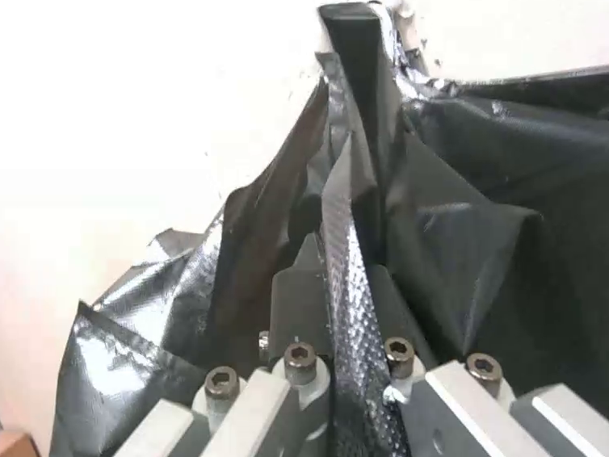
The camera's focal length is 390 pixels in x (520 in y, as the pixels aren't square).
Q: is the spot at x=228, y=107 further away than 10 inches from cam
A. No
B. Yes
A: B. Yes
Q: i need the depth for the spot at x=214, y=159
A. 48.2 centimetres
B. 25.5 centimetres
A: A. 48.2 centimetres
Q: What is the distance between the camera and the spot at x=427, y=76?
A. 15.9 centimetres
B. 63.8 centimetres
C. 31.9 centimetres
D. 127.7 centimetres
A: C. 31.9 centimetres
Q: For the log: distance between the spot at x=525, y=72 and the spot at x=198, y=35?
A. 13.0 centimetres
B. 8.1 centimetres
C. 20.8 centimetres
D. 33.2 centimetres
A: D. 33.2 centimetres
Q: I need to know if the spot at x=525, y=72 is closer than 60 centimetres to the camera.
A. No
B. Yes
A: B. Yes
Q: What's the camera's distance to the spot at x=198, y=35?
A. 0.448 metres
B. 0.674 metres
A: A. 0.448 metres
